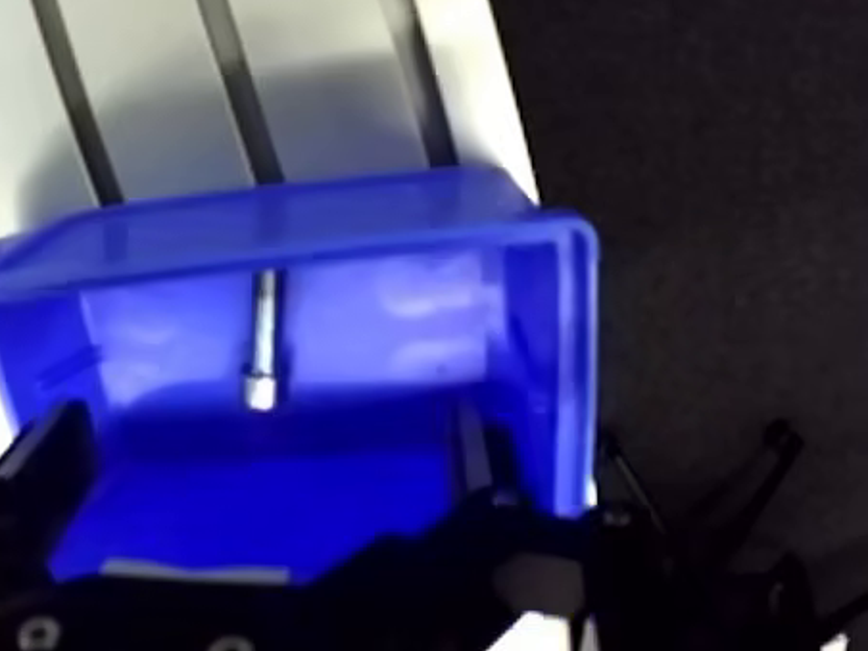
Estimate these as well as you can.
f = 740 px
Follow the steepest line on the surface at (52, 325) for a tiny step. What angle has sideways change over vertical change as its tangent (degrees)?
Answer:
28
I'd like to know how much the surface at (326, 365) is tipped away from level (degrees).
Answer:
1
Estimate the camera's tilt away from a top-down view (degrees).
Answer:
23
